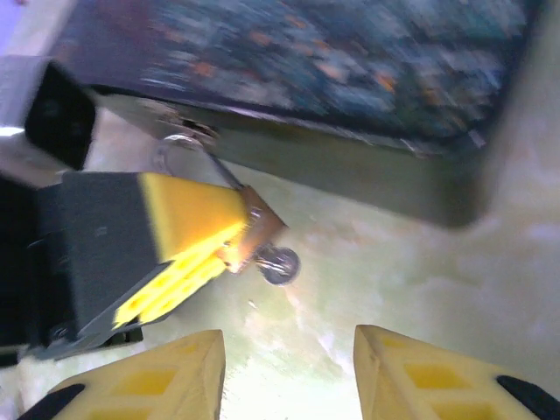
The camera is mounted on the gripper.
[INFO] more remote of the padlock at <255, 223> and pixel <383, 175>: the padlock at <255, 223>
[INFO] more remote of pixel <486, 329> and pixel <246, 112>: pixel <486, 329>
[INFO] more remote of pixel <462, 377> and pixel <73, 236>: pixel <73, 236>
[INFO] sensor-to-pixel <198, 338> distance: 3 inches
